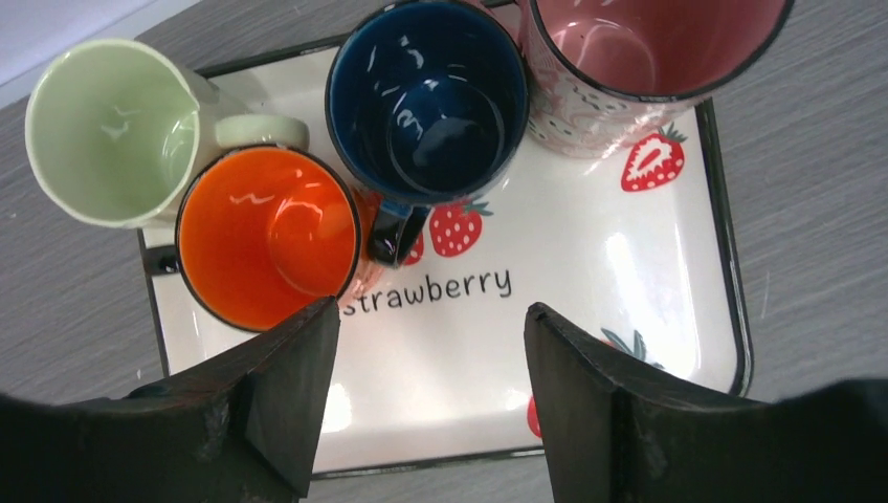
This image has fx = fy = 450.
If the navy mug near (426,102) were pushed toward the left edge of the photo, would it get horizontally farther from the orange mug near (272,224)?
no
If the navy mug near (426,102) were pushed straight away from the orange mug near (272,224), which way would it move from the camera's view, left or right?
right
